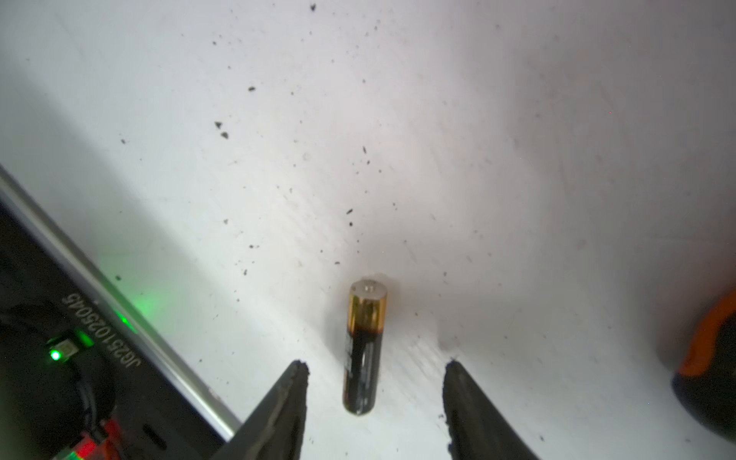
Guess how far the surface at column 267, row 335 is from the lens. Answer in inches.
4.6
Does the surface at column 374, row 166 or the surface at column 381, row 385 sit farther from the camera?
surface at column 381, row 385
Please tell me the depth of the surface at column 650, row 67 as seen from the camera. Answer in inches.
3.0
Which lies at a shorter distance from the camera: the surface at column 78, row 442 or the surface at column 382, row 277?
surface at column 382, row 277
